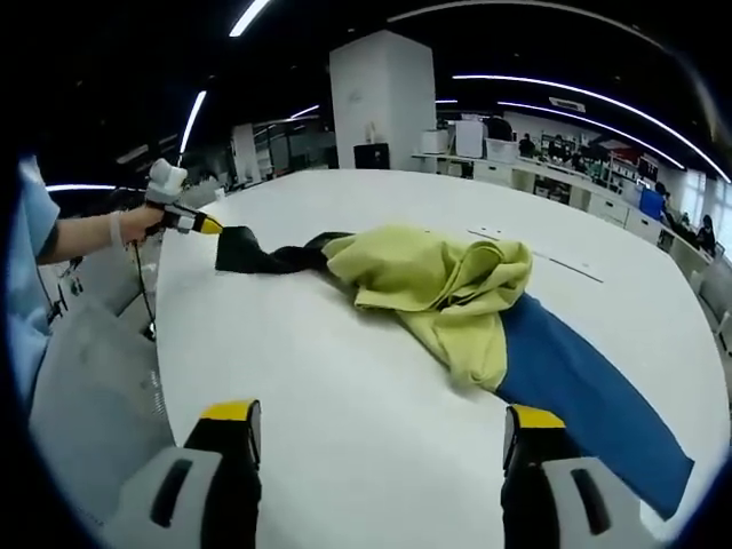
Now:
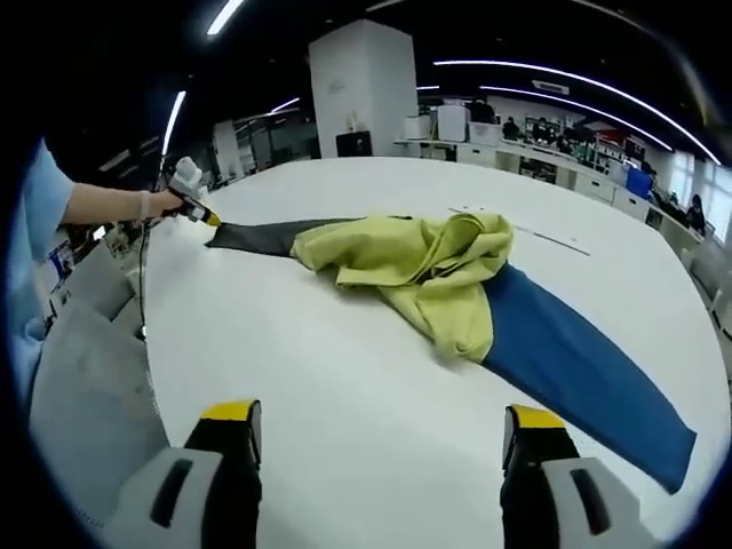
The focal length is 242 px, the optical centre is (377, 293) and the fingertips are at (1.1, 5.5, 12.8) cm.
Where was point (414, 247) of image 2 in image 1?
[433, 272]
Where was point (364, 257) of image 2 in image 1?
[383, 278]
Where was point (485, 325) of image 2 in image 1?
[500, 354]
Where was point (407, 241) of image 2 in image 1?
[427, 266]
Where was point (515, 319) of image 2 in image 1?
[528, 348]
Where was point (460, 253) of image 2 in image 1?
[479, 282]
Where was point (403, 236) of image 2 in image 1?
[423, 259]
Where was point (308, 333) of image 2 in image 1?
[324, 352]
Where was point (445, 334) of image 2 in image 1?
[461, 362]
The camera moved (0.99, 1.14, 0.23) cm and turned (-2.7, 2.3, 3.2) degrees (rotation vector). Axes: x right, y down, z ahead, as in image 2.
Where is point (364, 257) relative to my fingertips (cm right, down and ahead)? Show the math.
Same point in image 1: (383, 278)
Lens distortion: small
With the camera's turn undone = (383, 278) rotated by (2.7, -2.3, -3.2) degrees = (372, 266)
Parallax in y = 266 − 257 = 9 px, too small to triangulate
Estimated depth ≈ 26.0 cm
Right of the camera = (x − centre x) × depth ÷ focal length = (364 − 377) × 26.0 ÷ 242 = -1.4 cm
Down from the camera = (y − centre y) × depth ÷ focal length = (257 − 293) × 26.0 ÷ 242 = -3.9 cm
From the fingertips = (right, down, depth) − fingertips = (-1.4, -3.9, 26.0) − (1.1, 5.5, 12.8) = (-2.5, -9.4, 13.2) cm
Would closing now pinch that exact spot? no
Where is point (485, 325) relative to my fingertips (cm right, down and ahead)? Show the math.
Same point in image 1: (500, 354)
Lens distortion: too large to triangulate
Estimated depth ≈ 19.8 cm
Right of the camera ≈ 9.5 cm
Down from the camera ≈ 2.8 cm
From the fingertips = (right, down, depth) − fingertips = (9.5, 2.8, 19.8) − (1.1, 5.5, 12.8) = (8.4, -2.7, 7.0) cm
Would closing now pinch that exact spot? no
